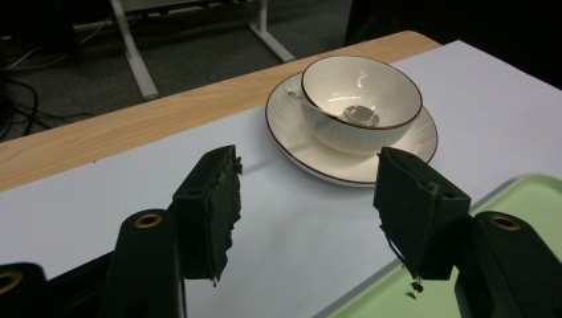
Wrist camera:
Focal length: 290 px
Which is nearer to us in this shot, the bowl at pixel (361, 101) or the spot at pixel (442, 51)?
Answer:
bowl at pixel (361, 101)
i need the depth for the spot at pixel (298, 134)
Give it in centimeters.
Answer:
31.6
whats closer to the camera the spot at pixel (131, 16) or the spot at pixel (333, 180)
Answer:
spot at pixel (333, 180)
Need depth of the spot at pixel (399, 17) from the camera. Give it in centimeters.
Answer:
124.9
